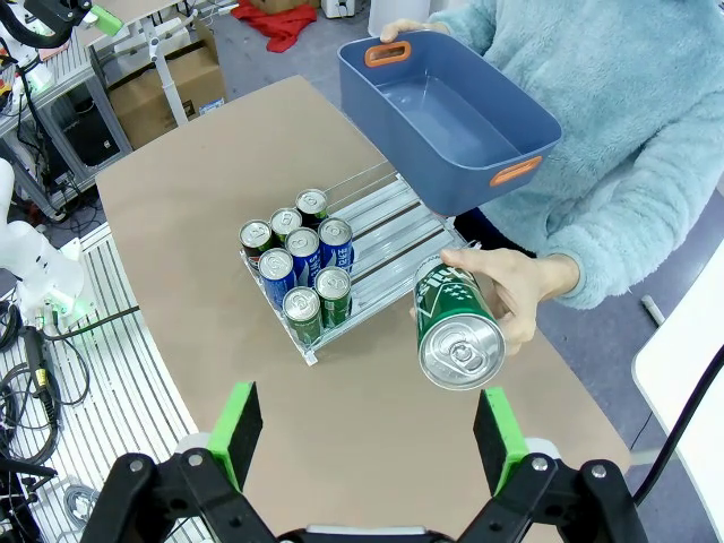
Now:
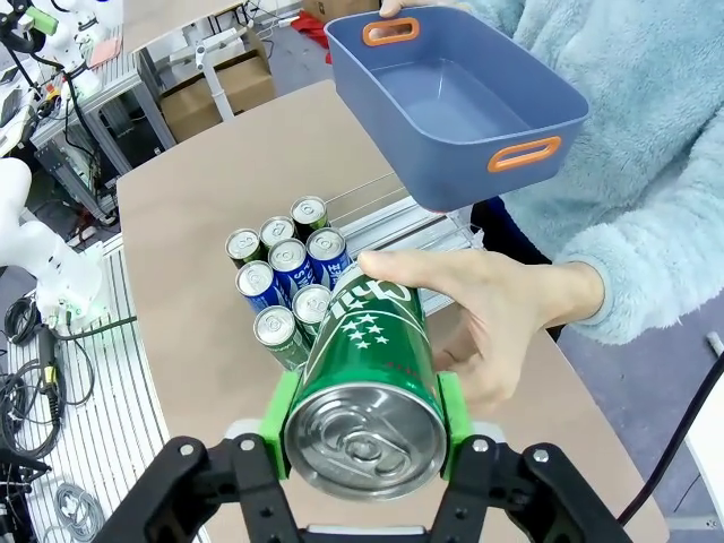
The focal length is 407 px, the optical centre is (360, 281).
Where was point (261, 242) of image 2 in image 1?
[273, 231]
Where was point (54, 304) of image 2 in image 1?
[40, 305]
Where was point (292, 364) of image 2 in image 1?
[309, 338]
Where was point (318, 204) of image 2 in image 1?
[319, 195]
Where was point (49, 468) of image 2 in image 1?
[55, 473]
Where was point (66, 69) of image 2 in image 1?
[20, 64]
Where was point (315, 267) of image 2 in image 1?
[324, 252]
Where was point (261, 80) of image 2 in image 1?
[210, 71]
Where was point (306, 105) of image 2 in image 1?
[279, 100]
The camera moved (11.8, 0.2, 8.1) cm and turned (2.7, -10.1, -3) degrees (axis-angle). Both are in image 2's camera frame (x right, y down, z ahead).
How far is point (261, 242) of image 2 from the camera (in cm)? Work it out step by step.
Match in image 1: (273, 231)
Lens distortion: small
Without the rotation = (273, 231) rotated by (-2.7, 10.1, 3) degrees = (348, 249)
Shift in x = 348 - 261 = 87 px
Pixels from centre = 348 - 360 = -12 px
Depth = (focal length * move right - pixels from centre * move ahead) / shift = (407 * 11.8 - (-12) * 8.1) / 87 = (4802.6 - (-97.2)) / 87 = 4899.8 / 87 = 56.3 cm
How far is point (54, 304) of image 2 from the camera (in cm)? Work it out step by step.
Match in image 1: (40, 305)
Lens distortion: too large to triangulate
Estimated depth ~ 77.0 cm
